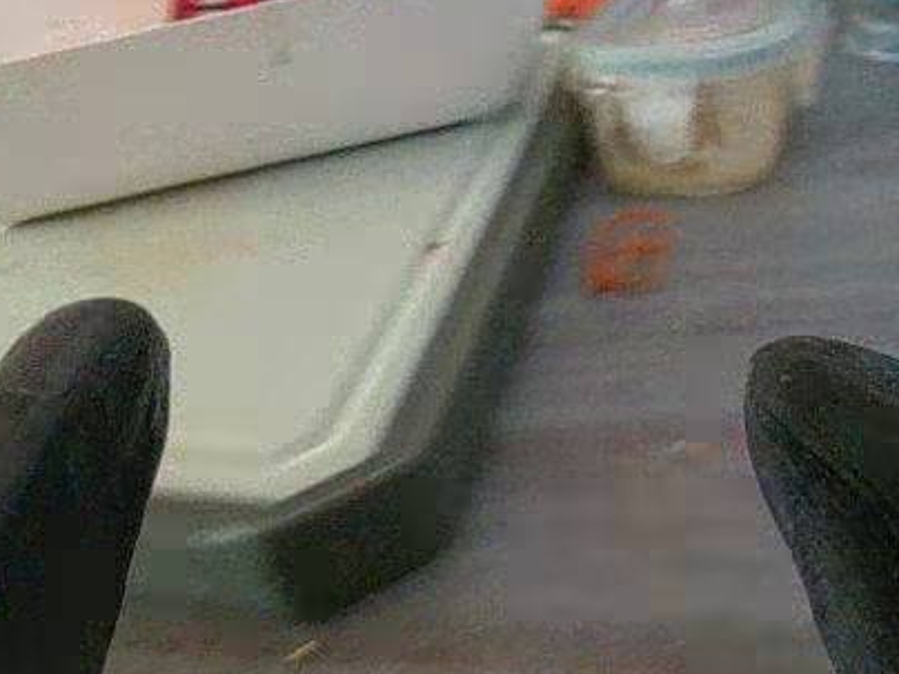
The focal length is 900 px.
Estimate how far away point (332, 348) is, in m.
0.184
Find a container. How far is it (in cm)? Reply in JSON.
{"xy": [695, 67], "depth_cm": 23.0}
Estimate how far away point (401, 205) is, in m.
0.238
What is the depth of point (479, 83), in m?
0.264
